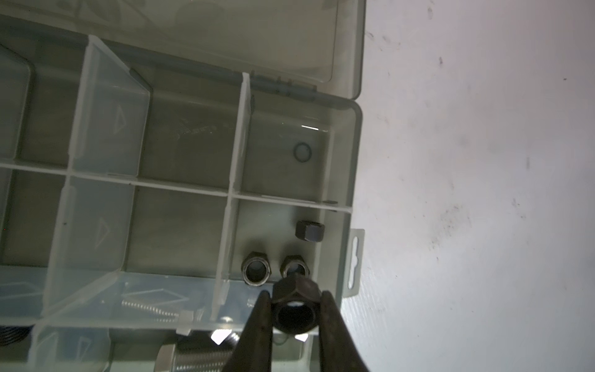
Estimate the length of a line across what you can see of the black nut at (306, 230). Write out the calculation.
Actual size: about 2.1 cm
Endpoints: (295, 229), (323, 233)
Apparent size = sqrt((323 - 295)^2 + (233 - 229)^2) = 28 px
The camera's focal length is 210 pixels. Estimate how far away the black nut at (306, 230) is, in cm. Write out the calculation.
Depth = focal length * actual size / apparent size = 210 * 2.1 / 28 = 15.8 cm
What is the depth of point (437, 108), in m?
0.203
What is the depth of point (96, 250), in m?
0.119
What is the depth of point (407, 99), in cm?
19.8
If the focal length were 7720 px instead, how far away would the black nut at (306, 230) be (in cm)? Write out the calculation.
Depth = focal length * actual size / apparent size = 7720 * 2.1 / 28 = 579.0 cm
